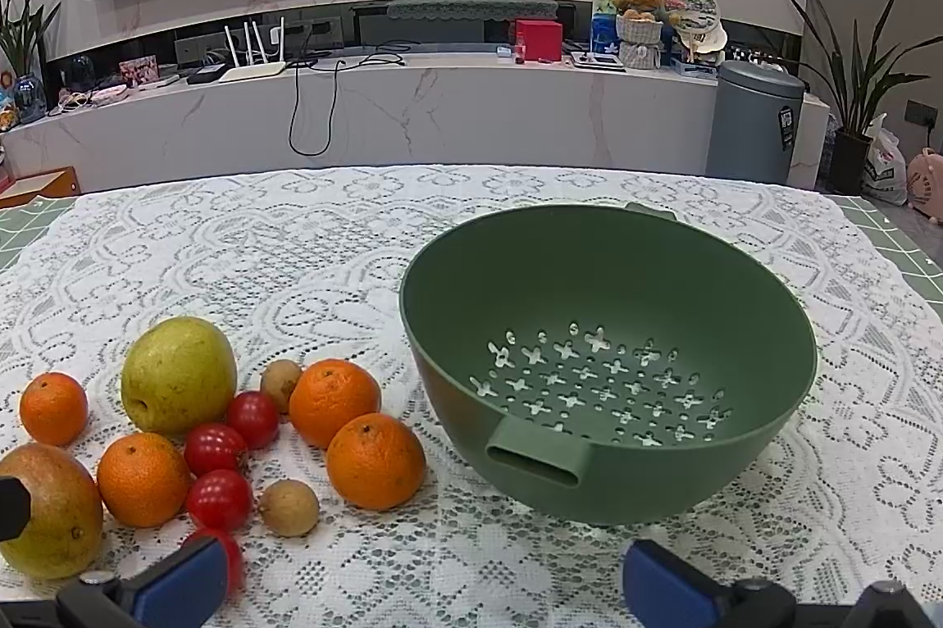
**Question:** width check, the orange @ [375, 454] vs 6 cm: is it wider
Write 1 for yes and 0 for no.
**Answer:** 0

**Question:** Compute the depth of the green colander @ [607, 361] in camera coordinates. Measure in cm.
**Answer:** approx. 36 cm

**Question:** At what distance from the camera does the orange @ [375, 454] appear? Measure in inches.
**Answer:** approx. 10 in

